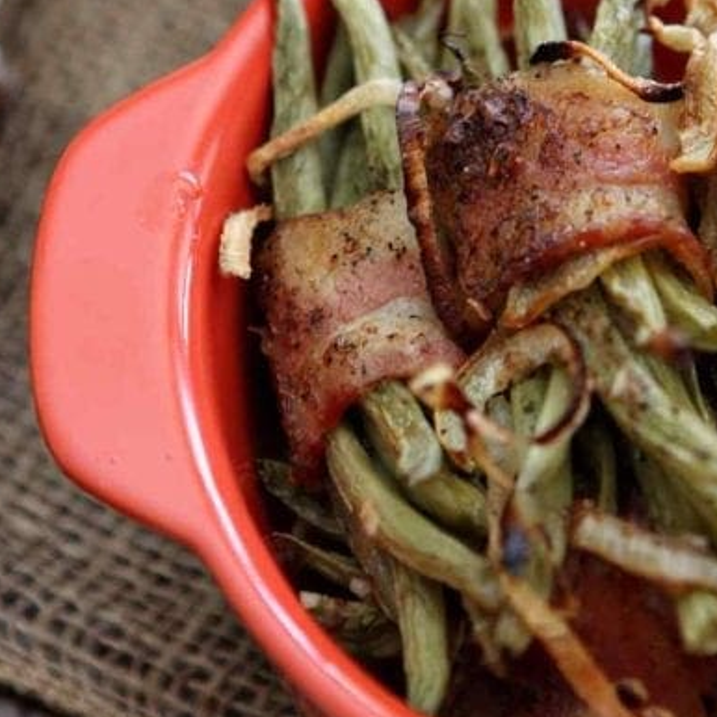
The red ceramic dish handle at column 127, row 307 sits 0.35 m from the camera.
